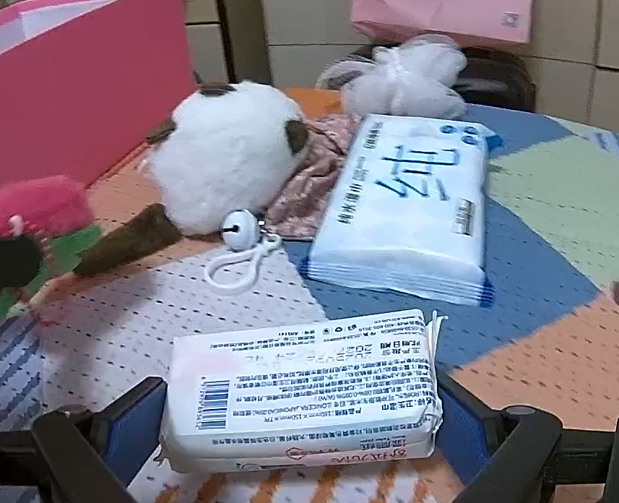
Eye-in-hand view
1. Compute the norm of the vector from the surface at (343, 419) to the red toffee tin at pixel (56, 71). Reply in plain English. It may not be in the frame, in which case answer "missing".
missing
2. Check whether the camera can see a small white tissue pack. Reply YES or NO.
YES
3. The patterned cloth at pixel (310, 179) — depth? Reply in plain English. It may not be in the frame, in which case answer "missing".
Depth: 10.7 inches.
